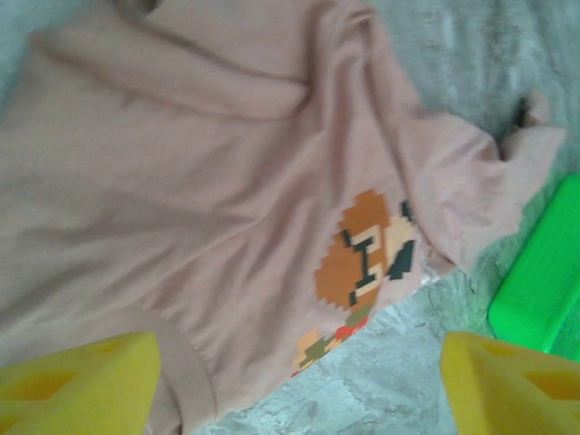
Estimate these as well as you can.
Estimate how far from the lens the point at (276, 161) is. Report lengths in meters. Format: JSON
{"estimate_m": 0.23}
In this picture, how far from the camera is the t-shirt at pixel (182, 181)? Report lengths in meters. Format: JSON
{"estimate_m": 0.21}
Of the point at (247, 27) and the point at (352, 369), which lies nearer to the camera? Format: JSON
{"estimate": "point at (247, 27)"}
need distance the t-shirt at pixel (182, 181) to the point at (276, 161)
Report lengths in meters. Format: JSON
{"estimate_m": 0.06}
I'm trying to tell which is farther from the camera, the point at (21, 317) or the point at (268, 114). Format: JSON
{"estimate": "point at (268, 114)"}
Camera-wise, the point at (266, 51) or the point at (302, 402), which is closer? Format: JSON
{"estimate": "point at (266, 51)"}
